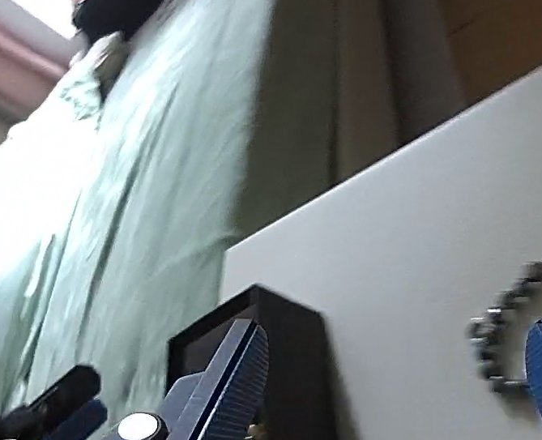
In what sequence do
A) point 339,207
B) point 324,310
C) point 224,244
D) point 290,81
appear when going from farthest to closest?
point 290,81 → point 224,244 → point 339,207 → point 324,310

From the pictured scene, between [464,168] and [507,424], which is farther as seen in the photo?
[464,168]

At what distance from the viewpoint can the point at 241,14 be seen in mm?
819

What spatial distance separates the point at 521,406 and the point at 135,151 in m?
0.826

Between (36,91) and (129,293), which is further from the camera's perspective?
(36,91)

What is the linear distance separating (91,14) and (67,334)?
1468 mm

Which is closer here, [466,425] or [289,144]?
[466,425]

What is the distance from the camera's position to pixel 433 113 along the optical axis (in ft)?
3.176

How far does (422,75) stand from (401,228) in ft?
2.830

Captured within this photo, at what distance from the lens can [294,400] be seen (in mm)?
261

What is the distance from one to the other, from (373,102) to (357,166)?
0.638ft

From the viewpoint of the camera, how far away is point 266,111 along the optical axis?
2.020 feet

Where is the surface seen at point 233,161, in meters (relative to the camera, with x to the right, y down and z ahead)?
(-0.042, -0.064, 0.553)

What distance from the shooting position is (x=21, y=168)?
4.408 ft

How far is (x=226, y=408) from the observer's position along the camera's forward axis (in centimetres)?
9.4

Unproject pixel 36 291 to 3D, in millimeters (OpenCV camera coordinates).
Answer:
(-535, 159, 1031)

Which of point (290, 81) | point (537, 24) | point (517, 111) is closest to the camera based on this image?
point (517, 111)

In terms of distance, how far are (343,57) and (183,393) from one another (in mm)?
823

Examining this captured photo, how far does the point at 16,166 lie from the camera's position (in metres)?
1.354

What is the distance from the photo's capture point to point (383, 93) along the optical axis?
900 millimetres

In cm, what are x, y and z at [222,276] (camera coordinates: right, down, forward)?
(-4.4, 5.0, 44.2)

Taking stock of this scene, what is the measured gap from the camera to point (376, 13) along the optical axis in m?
1.098

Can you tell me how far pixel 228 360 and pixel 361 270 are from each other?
216 millimetres
